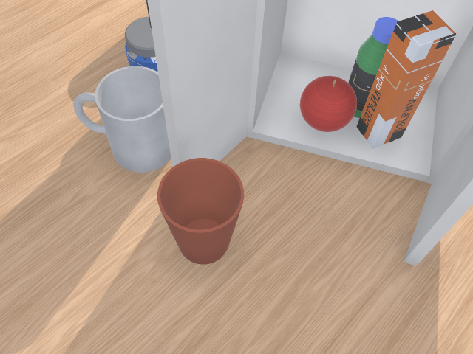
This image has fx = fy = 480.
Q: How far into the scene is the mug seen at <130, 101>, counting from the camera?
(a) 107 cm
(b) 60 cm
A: (b)
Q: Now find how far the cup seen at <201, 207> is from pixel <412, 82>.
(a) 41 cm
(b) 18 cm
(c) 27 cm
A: (c)
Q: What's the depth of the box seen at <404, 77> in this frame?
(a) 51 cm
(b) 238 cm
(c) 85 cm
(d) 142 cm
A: (a)
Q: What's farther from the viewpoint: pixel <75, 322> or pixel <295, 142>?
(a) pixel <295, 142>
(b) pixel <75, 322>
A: (a)
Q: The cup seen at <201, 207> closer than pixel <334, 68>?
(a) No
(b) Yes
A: (b)
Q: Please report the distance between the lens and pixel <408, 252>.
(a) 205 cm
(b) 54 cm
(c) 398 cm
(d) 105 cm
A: (b)
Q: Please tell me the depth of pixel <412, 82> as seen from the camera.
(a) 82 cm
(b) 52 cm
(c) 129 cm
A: (b)
